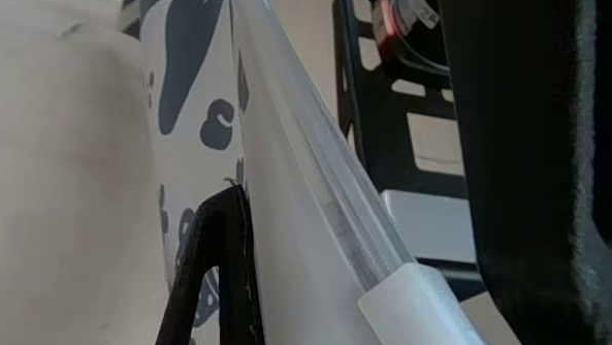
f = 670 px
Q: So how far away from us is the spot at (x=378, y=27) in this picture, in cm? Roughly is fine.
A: Its depth is about 57 centimeters.
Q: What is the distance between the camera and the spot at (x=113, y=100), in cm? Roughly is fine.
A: 24 centimeters from the camera.
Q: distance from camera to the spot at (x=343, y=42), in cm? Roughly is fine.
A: Estimated at 57 centimeters.
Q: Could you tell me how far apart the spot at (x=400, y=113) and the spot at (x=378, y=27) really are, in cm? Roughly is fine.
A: Estimated: 8 centimeters.
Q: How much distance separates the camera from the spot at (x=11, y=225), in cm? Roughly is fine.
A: That's 20 centimeters.
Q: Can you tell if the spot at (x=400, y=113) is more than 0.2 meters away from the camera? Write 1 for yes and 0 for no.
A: 1
